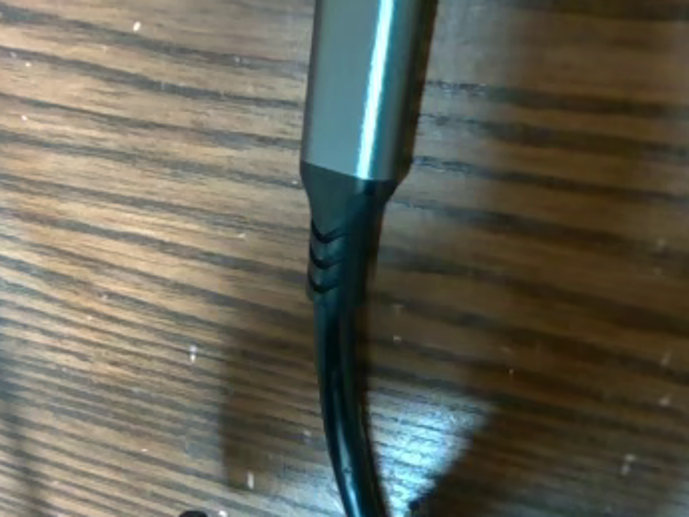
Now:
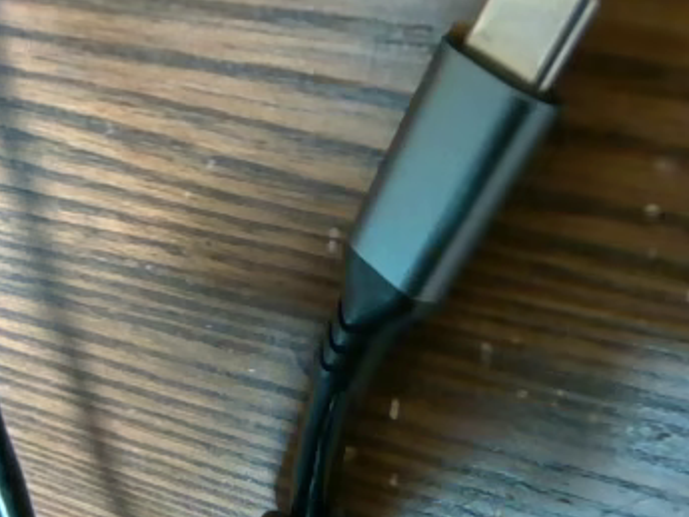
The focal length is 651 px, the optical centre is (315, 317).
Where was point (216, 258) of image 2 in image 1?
[113, 364]
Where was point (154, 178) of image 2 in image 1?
[66, 305]
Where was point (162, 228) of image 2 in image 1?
[73, 341]
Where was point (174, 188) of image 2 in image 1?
[80, 313]
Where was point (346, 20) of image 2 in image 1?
[186, 209]
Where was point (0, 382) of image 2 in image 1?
out of view
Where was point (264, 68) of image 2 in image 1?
[136, 235]
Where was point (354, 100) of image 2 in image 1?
[197, 259]
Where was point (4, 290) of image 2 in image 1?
out of view
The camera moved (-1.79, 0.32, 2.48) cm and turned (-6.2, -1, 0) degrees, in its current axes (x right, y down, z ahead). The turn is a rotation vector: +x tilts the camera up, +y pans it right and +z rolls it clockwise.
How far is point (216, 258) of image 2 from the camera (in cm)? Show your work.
In image 1: (113, 364)
Lens distortion: small
Without the rotation = (113, 364) rotated by (6.2, 1, 0) degrees = (126, 293)
Parallax in x = 126 − 216 = -90 px
Pixels from centre = 126 − 315 = -189 px
Depth = (focal length × move right − pixels from centre × move ahead) / parallax = (651 × (-1.79) − (-189) × 2.48) / (-90) = (-1165.29 − (-468.72)) / (-90) = -696.57 / (-90) = 7.7 cm
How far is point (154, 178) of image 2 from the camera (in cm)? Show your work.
In image 1: (66, 305)
Lens distortion: small
Without the rotation = (66, 305) rotated by (6.2, 1, 0) degrees = (77, 234)
Parallax in x = 77 − 154 = -77 px
Pixels from centre = 77 − 315 = -238 px
Depth = (focal length × move right − pixels from centre × move ahead) / parallax = (651 × (-1.79) − (-238) × 2.48) / (-77) = (-1165.29 − (-590.24)) / (-77) = -575.05 / (-77) = 7.5 cm
